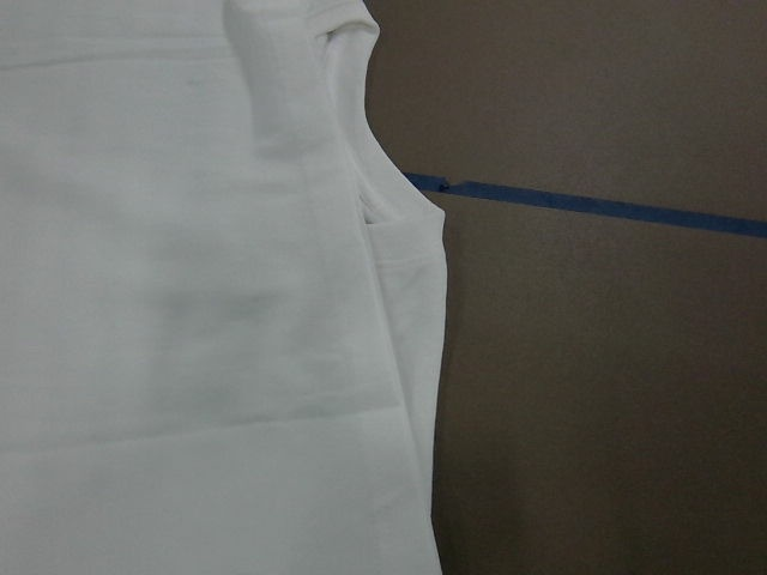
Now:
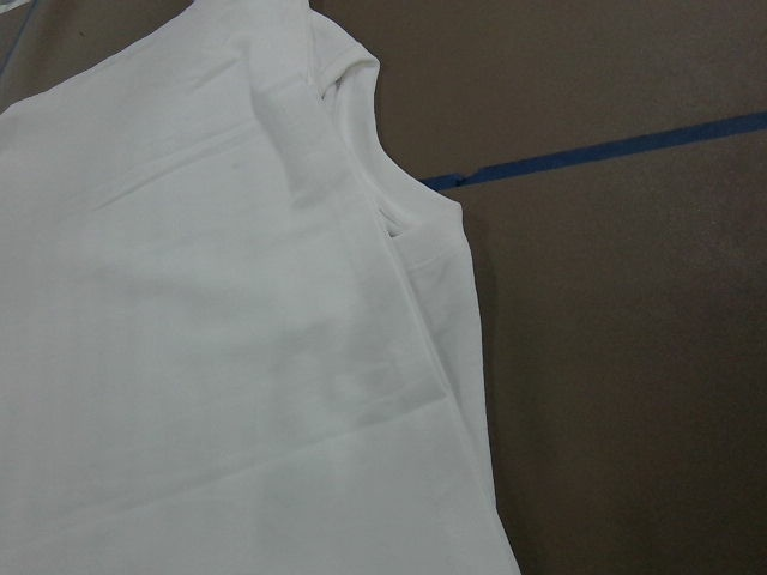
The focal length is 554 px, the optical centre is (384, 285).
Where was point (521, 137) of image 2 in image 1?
[511, 164]
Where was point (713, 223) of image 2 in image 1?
[665, 302]
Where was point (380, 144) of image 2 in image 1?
[367, 120]
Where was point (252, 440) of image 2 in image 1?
[165, 406]
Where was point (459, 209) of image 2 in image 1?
[442, 217]
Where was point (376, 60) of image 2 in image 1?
[377, 27]
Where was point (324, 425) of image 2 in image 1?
[256, 407]
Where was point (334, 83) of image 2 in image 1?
[326, 33]
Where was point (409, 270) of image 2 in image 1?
[379, 263]
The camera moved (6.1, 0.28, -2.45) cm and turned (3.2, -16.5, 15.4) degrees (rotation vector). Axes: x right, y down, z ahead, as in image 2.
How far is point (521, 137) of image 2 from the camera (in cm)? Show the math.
Match in image 1: (511, 164)
Lens distortion: small
Without the rotation = (511, 164) rotated by (-3.2, 16.5, -15.4) degrees = (653, 130)
Parallax in x = 653 - 521 = 132 px
Pixels from centre = 653 - 384 = 269 px
Depth = (focal length × move right - pixels from centre × move ahead) / parallax = (554 × 6.1 - 269 × (-2.45)) / 132 = (3379.4 - (-659.05)) / 132 = 4038.45 / 132 = 30.6 cm
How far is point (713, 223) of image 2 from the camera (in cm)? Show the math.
Match in image 1: (665, 302)
Lens distortion: small
Without the rotation = (665, 302) rotated by (-3.2, 16.5, -15.4) degrees = (903, 223)
Parallax in x = 903 - 713 = 190 px
Pixels from centre = 903 - 384 = 519 px
Depth = (focal length × move right - pixels from centre × move ahead) / parallax = (554 × 6.1 - 519 × (-2.45)) / 190 = (3379.4 - (-1271.55)) / 190 = 4650.95 / 190 = 24.5 cm
